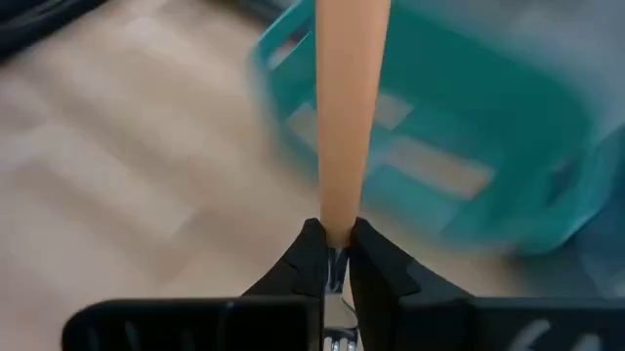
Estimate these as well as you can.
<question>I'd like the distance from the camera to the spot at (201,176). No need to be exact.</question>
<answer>The camera is 0.33 m from the spot at (201,176).</answer>
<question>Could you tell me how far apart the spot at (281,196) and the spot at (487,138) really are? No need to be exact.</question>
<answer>0.24 m</answer>
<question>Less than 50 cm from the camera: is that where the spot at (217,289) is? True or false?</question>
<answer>true</answer>
